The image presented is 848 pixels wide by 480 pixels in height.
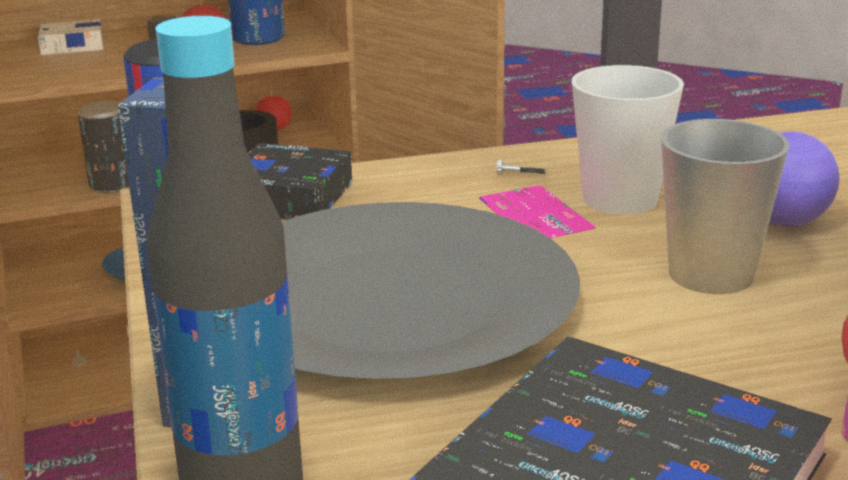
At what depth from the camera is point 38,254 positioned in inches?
75.28

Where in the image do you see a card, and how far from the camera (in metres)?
(538, 211), 0.856 metres

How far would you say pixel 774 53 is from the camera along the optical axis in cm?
327.8

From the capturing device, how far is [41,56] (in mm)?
1719

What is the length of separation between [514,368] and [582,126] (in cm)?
23.9

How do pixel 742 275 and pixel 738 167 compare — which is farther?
pixel 742 275

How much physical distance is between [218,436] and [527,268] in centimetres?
28.7

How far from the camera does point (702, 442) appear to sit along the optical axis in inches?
22.04

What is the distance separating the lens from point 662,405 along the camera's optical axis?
0.589 m

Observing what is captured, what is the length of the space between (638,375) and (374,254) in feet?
0.780

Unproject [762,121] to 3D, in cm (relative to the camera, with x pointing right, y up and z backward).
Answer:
(29.8, 10.4, -102.2)

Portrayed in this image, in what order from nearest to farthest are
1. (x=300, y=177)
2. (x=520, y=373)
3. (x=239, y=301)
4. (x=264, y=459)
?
(x=239, y=301) < (x=264, y=459) < (x=520, y=373) < (x=300, y=177)

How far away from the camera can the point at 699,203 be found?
2.325 feet

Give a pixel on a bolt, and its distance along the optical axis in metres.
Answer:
(517, 169), 0.915 metres

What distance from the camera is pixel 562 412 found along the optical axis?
1.918 ft

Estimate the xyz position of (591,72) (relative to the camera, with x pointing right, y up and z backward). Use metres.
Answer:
(0.125, 0.125, -0.863)

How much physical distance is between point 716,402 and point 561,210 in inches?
11.44

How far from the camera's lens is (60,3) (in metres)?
1.801

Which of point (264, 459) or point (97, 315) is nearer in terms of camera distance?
point (264, 459)
